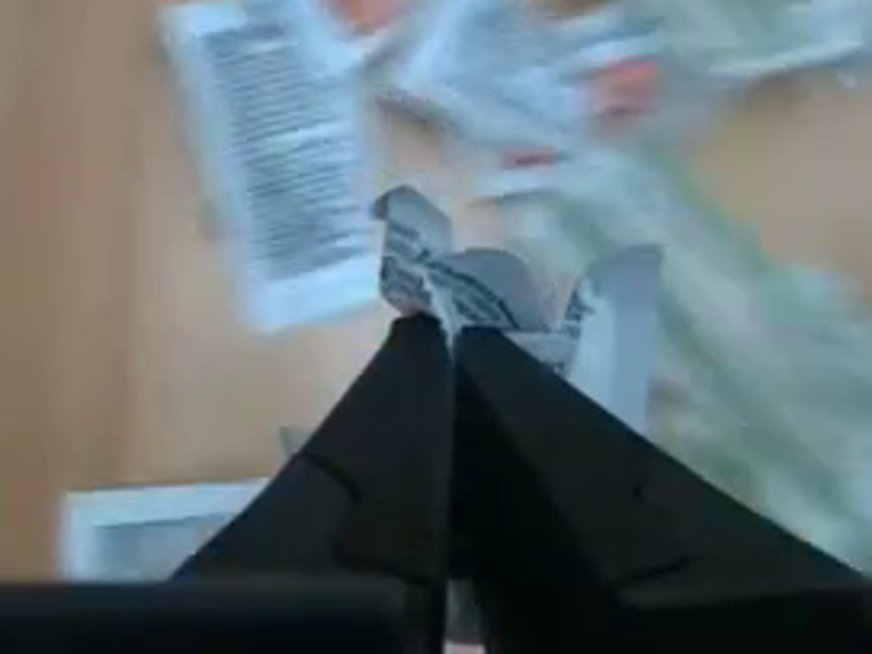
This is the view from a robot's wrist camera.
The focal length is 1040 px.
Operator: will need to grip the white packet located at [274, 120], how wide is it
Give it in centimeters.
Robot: 3.1 centimeters
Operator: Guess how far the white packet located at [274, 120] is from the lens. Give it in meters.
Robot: 0.194 meters
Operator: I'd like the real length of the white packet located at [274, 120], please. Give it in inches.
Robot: 2.4 inches
